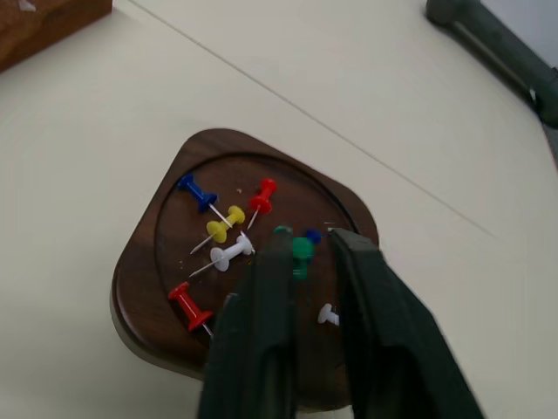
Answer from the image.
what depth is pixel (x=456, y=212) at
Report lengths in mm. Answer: 260 mm
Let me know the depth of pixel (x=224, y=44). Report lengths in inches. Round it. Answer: 9 in
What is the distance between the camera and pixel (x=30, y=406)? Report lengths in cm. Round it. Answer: 9 cm
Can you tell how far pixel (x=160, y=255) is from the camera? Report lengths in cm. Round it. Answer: 13 cm
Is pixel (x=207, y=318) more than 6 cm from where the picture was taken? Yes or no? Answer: yes
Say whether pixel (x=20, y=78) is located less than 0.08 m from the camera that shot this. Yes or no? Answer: no
